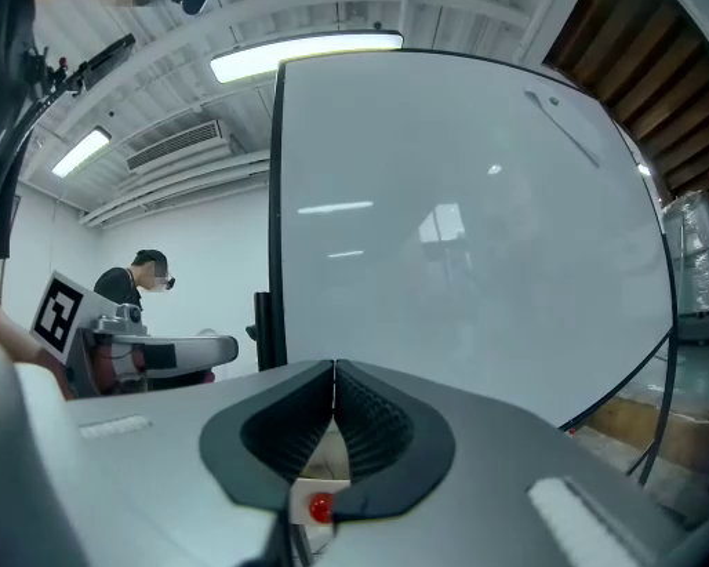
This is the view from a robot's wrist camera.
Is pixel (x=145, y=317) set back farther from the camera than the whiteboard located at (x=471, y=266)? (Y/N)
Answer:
Y
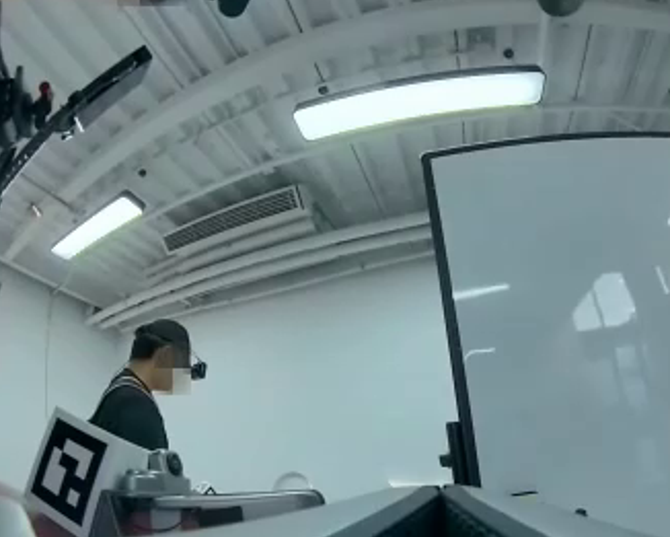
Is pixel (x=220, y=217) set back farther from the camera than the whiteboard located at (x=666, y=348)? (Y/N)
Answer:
Y
